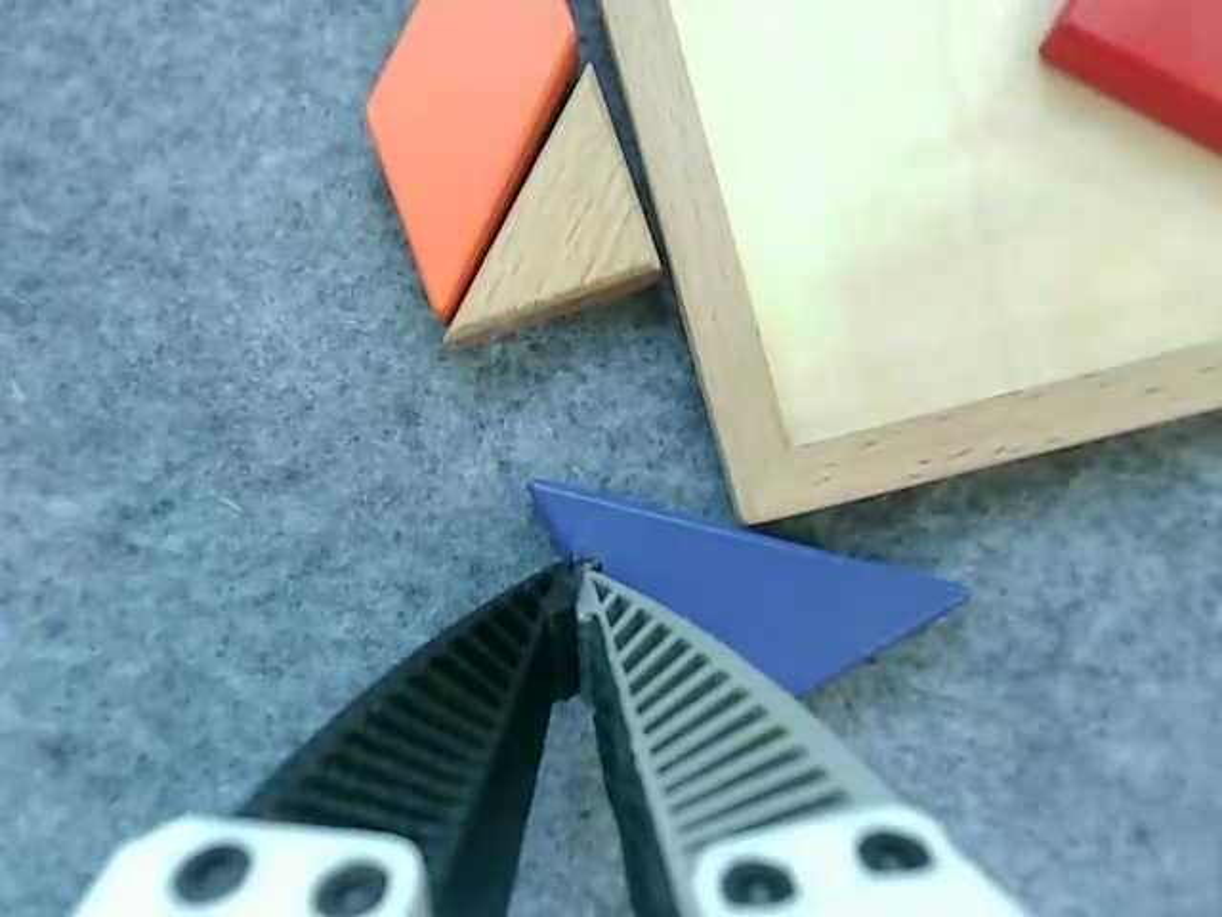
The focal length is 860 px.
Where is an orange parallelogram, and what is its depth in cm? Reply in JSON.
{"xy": [468, 123], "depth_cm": 12.9}
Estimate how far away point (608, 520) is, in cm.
12.3
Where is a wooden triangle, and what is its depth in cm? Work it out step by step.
Pixel: (562, 230)
Endpoints: (514, 201), (659, 277)
Apparent size = √((659 - 514)² + (277 - 201)²) = 164 px
True size ≈ 2.5 cm
Depth = focal length · true size / apparent size = 860 · 2.5 / 164 = 13.1 cm
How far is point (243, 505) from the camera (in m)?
0.135
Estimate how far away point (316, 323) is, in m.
0.137
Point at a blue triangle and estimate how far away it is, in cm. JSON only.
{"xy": [764, 595], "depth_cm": 12.1}
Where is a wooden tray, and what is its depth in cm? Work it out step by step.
Pixel: (716, 363)
Endpoints: (669, 265), (1182, 137)
Apparent size = √((1182 - 669)² + (265 - 137)²) = 529 px
True size ≈ 8.0 cm
Depth = focal length · true size / apparent size = 860 · 8.0 / 529 = 13.0 cm
